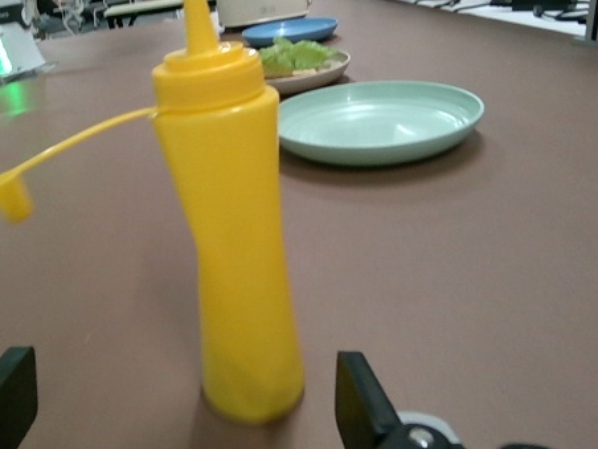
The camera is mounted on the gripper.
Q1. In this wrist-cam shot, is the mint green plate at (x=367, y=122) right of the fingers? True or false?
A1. True.

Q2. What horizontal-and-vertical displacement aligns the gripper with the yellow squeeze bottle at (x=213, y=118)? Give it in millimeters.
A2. right 8; up 77

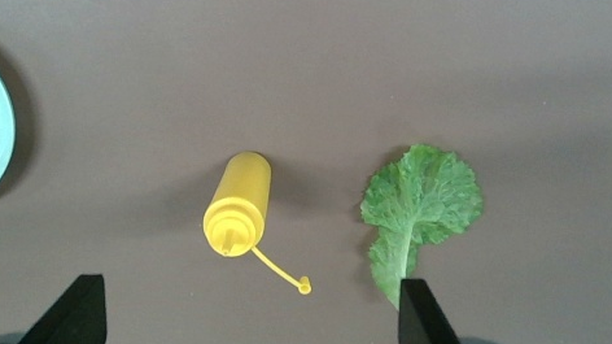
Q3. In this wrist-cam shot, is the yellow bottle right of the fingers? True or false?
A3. False.

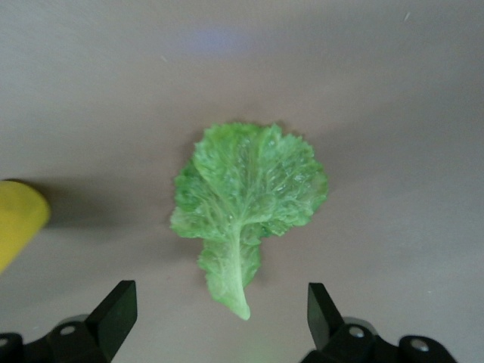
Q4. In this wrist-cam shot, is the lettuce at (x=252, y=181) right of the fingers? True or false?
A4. True.

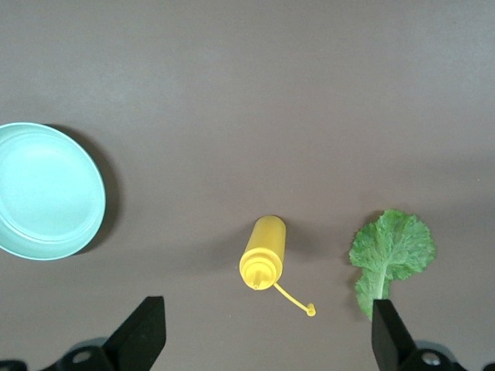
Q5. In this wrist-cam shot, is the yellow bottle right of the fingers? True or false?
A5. False.

